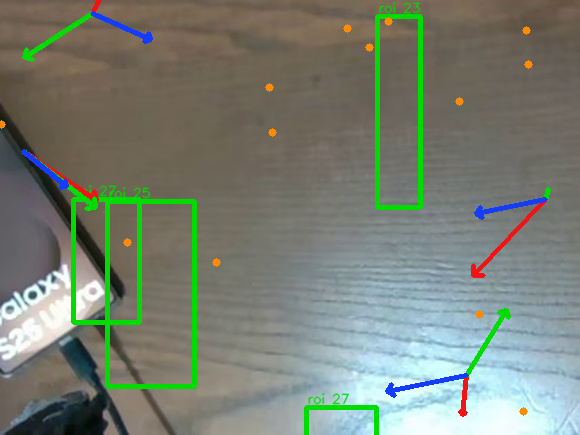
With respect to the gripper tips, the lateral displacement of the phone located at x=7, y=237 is 0.219 m to the left.
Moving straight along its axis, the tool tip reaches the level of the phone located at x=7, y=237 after 0.242 m.
